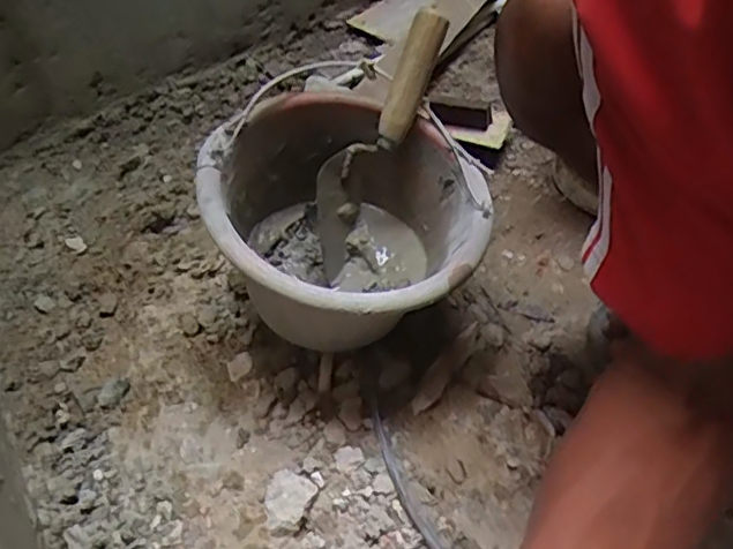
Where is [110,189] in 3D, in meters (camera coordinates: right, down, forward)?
(-0.324, -0.107, 0.847)

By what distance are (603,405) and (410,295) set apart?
0.172 m

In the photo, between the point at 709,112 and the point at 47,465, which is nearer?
the point at 709,112

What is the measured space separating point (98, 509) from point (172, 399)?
0.110 metres

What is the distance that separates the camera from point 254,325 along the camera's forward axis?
670mm

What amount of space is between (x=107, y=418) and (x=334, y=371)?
0.710 ft

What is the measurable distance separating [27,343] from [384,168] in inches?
16.06

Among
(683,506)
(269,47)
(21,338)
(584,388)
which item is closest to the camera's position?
(683,506)

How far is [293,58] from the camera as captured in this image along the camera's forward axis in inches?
39.92

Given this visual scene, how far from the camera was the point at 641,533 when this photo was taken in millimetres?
354

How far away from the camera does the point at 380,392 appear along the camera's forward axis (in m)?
0.610

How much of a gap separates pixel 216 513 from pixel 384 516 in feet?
0.462

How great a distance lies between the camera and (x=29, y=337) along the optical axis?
0.691 metres

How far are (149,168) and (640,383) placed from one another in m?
0.670

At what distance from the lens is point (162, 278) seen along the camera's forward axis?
2.364 ft

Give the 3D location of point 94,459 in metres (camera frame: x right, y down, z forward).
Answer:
(-0.246, 0.167, 0.605)

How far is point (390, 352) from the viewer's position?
65.3cm

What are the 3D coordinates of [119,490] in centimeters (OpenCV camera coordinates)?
(-21.5, 18.9, 58.5)

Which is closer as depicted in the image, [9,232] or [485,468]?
[485,468]

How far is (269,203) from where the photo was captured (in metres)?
0.651

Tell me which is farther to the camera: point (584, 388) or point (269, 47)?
point (269, 47)

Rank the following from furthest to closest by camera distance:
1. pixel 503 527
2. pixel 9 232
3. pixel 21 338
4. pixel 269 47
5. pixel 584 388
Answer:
1. pixel 269 47
2. pixel 9 232
3. pixel 21 338
4. pixel 584 388
5. pixel 503 527

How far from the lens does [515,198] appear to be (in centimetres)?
77.7
